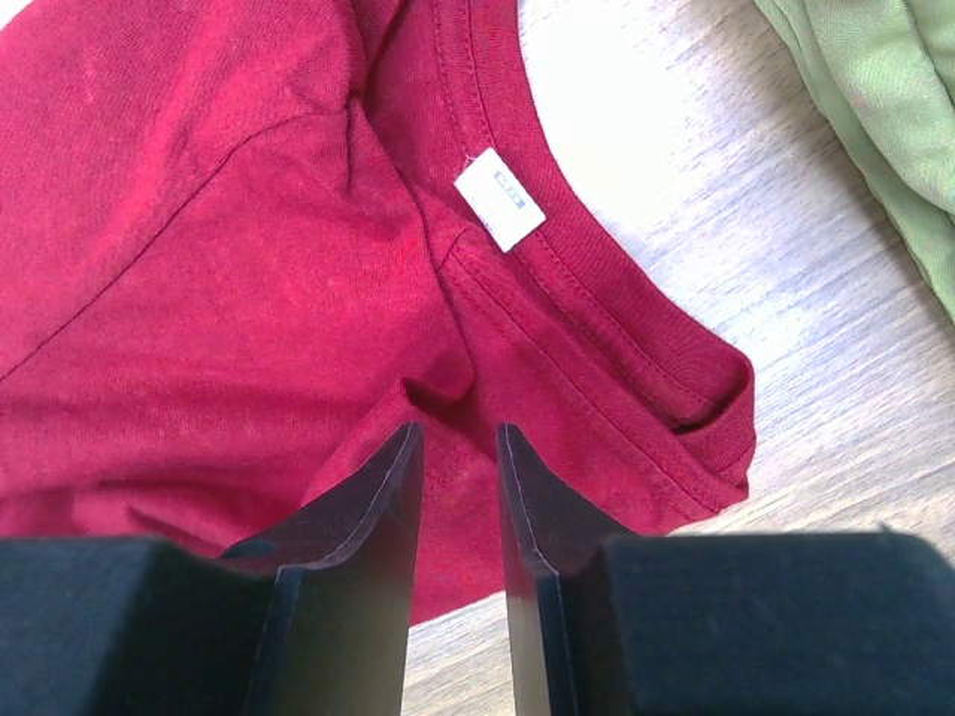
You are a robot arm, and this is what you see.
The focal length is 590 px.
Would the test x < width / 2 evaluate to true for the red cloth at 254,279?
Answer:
yes
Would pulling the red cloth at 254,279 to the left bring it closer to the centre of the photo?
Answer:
no
